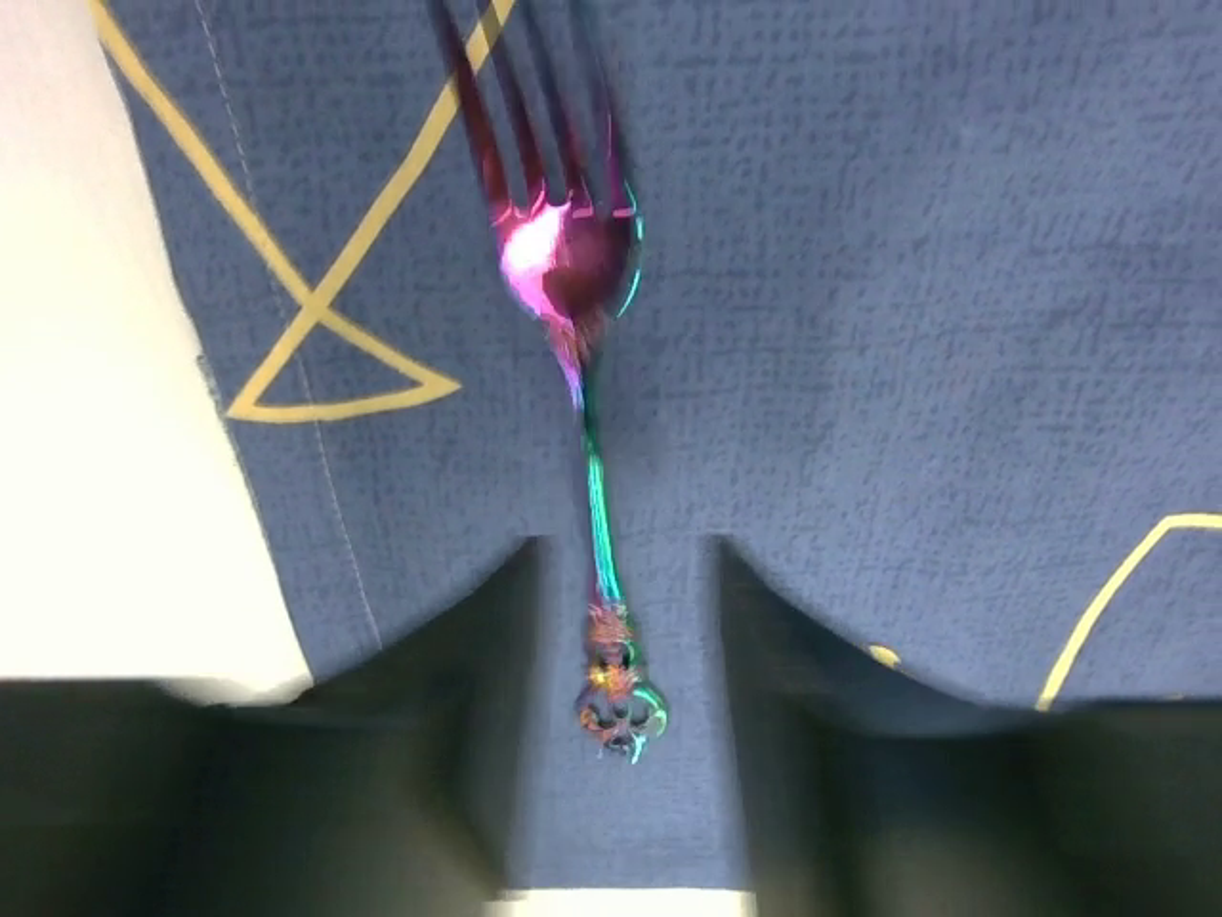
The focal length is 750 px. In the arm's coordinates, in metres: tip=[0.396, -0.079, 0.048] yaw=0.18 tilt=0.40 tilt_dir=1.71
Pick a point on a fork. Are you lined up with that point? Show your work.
Fork: pixel (566, 243)
Where the gripper would land: (625, 489)
Error right in the picture ≈ -0.010 m
Error up in the picture ≈ 0.057 m
Picture right, in the arm's axes = (cos(yaw), sin(yaw)) = (cos(0.18), sin(0.18)) = (0.984, 0.179)
Picture up, in the arm's axes = (-sin(yaw), cos(yaw)) = (-0.179, 0.984)
Move = error right * picture right + error up * picture up = -0.010 * (0.984, 0.179) + 0.057 * (-0.179, 0.984) = (-0.020, 0.054) m
Target = tip + move = (0.396, -0.079) + (-0.020, 0.054) = (0.376, -0.025) m
Distance to move = sqrt((-0.020)^2 + 0.054^2) = 0.058 m
Lined up (within 0.02 m)? 0.058 >= 0.02, so no
